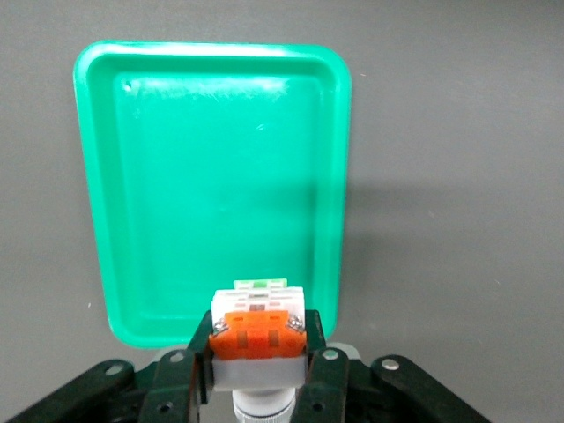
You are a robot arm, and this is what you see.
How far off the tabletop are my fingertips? 238 mm.
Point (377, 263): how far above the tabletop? 0 mm.
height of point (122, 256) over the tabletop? 15 mm.
